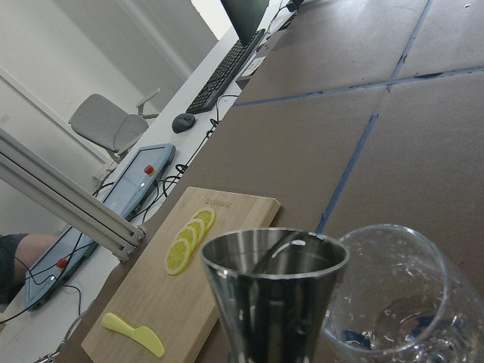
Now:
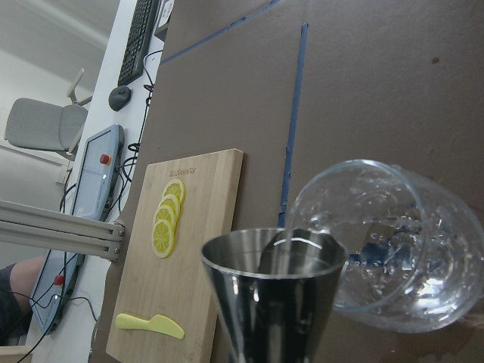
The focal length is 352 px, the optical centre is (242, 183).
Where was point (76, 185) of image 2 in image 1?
[114, 184]
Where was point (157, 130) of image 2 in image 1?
[208, 160]
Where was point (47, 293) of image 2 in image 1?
[46, 271]
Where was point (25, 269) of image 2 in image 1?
[35, 242]
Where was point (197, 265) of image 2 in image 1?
[200, 293]
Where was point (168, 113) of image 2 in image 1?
[224, 148]
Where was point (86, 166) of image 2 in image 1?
[130, 170]
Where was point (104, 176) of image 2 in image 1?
[142, 184]
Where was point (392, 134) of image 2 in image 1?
[427, 235]
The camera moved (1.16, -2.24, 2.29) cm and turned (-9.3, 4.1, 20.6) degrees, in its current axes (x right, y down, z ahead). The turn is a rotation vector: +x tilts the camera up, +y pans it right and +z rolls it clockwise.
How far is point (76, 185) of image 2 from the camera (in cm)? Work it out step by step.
In image 1: (114, 184)
Lens distortion: small
With the camera's turn undone = (114, 184) rotated by (9.3, -4.1, -20.6) degrees = (83, 178)
Disparity in x = 83 - 76 = 7 px, too small to triangulate
Depth by eye ~ 113.6 cm
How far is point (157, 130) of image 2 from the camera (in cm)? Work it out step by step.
In image 1: (208, 160)
Lens distortion: small
With the camera's turn undone = (208, 160) rotated by (9.3, -4.1, -20.6) degrees = (165, 121)
Disparity in y = 121 - 130 = -9 px, too small to triangulate
Depth by eye ~ 70.8 cm
